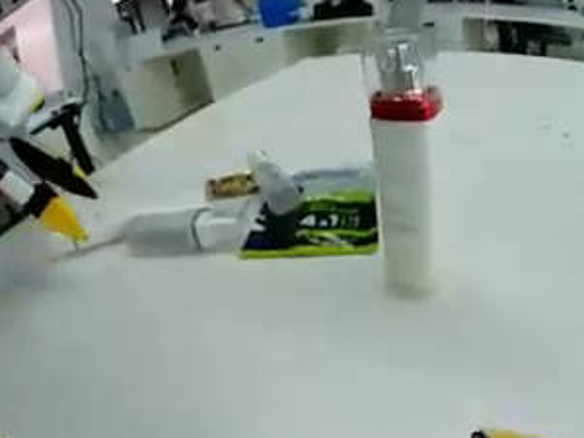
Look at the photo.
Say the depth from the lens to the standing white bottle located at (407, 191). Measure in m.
0.235 m
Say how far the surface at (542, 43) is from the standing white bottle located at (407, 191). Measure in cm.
343.0 cm
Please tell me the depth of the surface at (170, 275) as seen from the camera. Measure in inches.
13.7 in
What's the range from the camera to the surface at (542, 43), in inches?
104.7 in
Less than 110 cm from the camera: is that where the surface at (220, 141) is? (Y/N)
Y
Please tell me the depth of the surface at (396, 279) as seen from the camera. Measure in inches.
10.9 in
